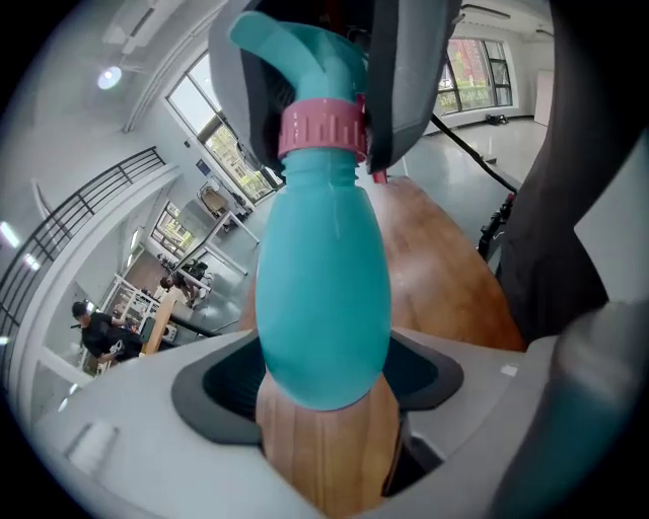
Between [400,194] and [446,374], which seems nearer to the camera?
[446,374]

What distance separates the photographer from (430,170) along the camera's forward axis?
1.759m

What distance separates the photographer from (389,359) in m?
0.090

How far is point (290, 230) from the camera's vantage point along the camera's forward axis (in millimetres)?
69

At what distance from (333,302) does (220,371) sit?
0.219ft

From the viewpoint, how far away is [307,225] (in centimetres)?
6.6

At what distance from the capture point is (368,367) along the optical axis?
0.079m

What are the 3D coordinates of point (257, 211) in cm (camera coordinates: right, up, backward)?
(-178.5, 117.1, -382.2)

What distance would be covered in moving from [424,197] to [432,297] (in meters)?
0.282

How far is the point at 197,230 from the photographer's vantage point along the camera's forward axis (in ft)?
13.196

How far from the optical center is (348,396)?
0.082m

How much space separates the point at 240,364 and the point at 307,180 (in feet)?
0.349

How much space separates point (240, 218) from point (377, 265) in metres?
4.824

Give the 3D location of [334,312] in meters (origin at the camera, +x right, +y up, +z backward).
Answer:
(0.005, -0.027, -0.068)

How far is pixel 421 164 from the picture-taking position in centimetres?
194.9

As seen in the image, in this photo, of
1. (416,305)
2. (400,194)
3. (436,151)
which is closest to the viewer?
(416,305)

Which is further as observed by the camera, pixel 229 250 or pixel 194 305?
pixel 229 250

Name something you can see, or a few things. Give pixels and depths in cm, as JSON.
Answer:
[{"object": "pink collar", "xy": [319, 127], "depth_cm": 5.7}, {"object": "teal plastic spray bottle", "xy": [321, 293], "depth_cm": 6.7}]
